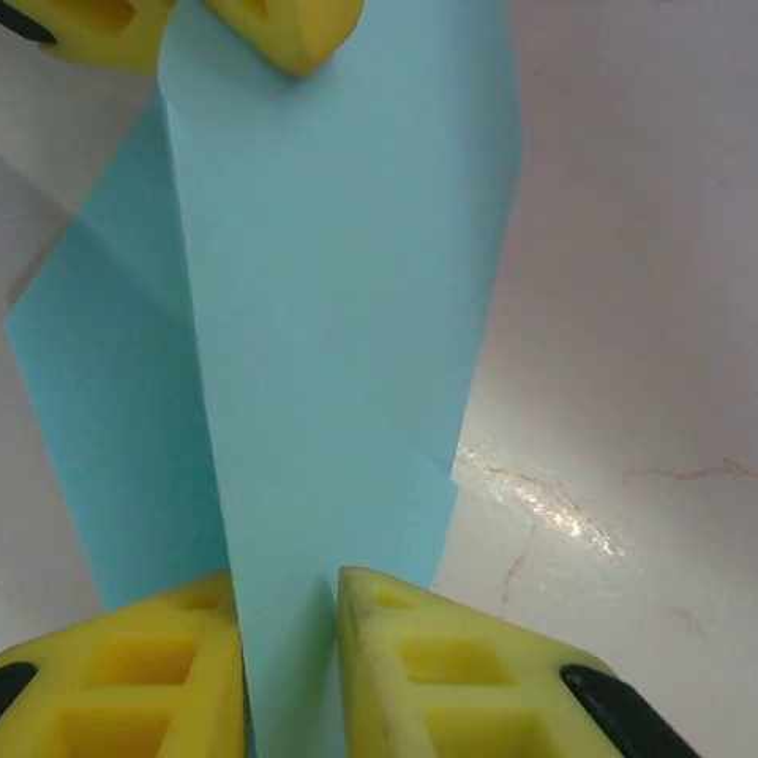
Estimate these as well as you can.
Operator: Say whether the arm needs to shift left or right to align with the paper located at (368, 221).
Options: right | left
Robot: right
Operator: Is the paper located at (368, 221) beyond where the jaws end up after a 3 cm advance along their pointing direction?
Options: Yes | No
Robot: Yes
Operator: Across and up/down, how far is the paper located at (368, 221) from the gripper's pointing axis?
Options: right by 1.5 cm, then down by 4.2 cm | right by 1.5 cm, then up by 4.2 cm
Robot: right by 1.5 cm, then up by 4.2 cm
